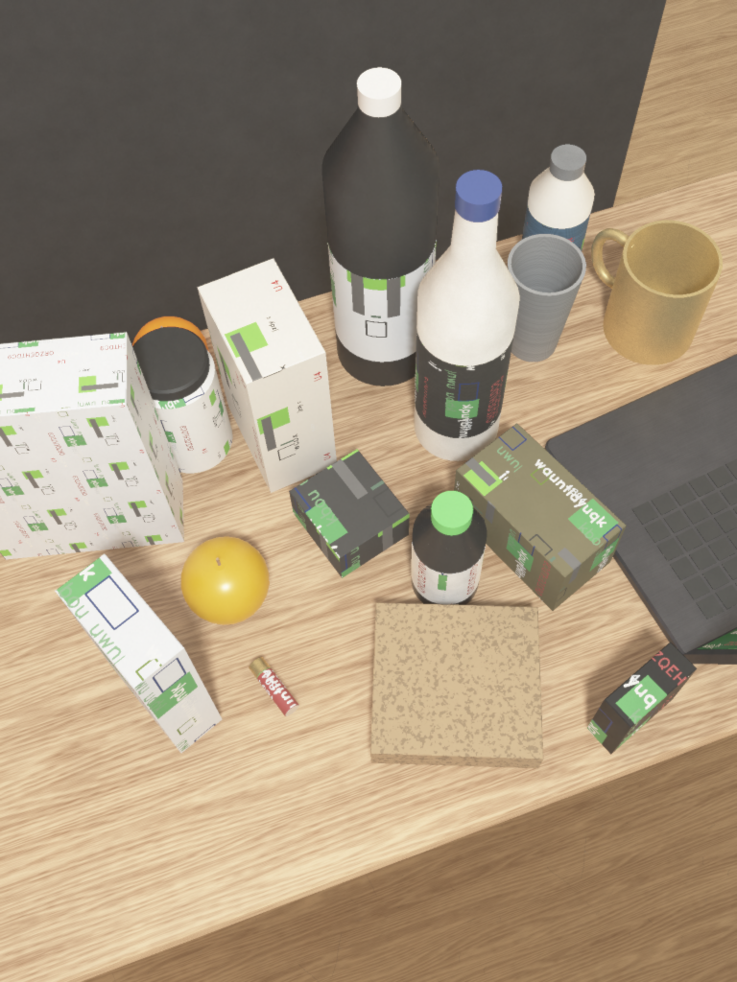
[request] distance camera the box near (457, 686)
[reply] 0.824 meters
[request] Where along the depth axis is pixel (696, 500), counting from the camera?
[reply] 0.915 meters
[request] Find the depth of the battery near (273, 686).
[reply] 0.846 meters
